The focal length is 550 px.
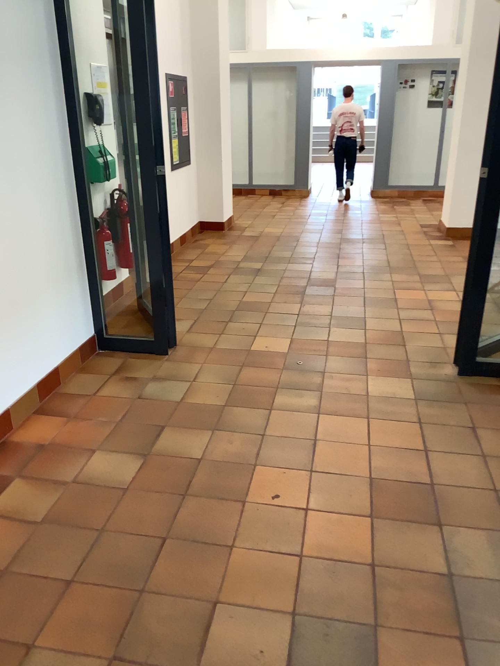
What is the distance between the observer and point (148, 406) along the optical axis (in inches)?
117

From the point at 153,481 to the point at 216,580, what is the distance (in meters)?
0.62

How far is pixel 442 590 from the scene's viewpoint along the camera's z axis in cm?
182

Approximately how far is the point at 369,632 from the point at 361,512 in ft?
1.76

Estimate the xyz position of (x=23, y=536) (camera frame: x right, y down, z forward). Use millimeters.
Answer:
(-840, 784, 2061)

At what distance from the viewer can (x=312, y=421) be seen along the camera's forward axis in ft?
9.24

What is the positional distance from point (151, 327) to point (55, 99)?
4.87 feet

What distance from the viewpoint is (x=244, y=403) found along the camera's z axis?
118 inches

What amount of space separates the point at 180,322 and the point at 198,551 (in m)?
2.32

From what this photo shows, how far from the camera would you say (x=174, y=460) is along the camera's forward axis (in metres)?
2.52

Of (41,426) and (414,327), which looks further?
(414,327)

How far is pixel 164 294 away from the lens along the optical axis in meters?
3.58

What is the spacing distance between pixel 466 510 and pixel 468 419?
2.41 ft

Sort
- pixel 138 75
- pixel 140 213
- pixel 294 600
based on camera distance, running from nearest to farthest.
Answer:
pixel 294 600, pixel 138 75, pixel 140 213

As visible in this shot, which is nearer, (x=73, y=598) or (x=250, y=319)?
(x=73, y=598)

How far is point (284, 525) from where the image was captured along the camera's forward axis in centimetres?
211

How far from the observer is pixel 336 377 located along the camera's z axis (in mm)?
3273

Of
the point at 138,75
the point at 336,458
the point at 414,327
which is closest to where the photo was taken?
the point at 336,458

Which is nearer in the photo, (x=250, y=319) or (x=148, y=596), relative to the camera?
(x=148, y=596)

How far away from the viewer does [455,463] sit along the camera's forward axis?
2457 mm

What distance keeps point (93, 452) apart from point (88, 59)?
2.98 metres

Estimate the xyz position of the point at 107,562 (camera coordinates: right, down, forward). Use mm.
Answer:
(-499, 830, 1942)

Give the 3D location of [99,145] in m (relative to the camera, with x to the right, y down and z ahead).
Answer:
(-1.15, -1.38, 4.23)
